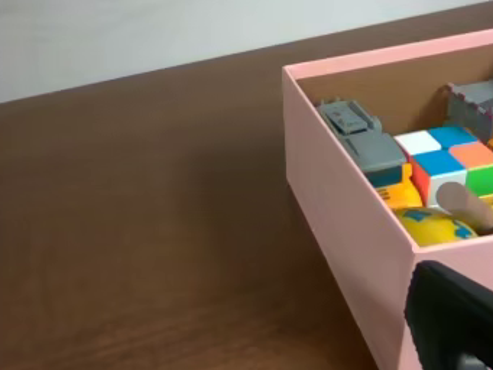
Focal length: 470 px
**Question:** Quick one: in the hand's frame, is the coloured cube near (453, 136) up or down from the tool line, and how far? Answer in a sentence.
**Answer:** The up/down move of the end effector in its own frame that lines it up with the coloured cube near (453, 136) is 8.0cm down.

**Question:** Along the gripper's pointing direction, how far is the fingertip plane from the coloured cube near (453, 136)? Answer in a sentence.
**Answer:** The approach-axis offset between the TCP and the coloured cube near (453, 136) is 21.8cm.

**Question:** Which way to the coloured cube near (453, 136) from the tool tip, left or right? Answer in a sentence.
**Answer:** To reach the coloured cube near (453, 136), the hand has to go right.

